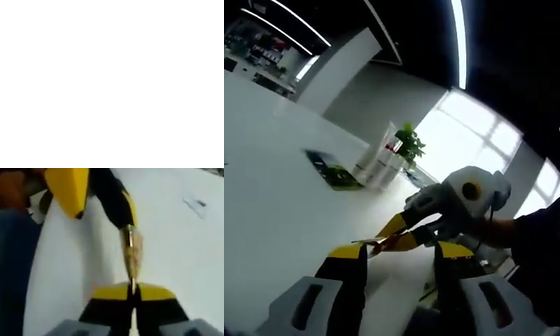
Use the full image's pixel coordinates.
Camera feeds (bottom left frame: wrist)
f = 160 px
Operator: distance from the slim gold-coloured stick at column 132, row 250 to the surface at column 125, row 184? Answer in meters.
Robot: approx. 0.201 meters
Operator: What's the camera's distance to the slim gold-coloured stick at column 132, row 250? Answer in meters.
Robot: approx. 0.124 meters
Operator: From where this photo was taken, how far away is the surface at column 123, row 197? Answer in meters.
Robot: approx. 0.140 meters
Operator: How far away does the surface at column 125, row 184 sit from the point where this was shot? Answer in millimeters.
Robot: approx. 280 millimeters
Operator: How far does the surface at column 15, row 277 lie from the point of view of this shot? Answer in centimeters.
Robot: approx. 26.5 centimeters
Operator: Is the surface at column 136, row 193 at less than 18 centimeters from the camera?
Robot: no
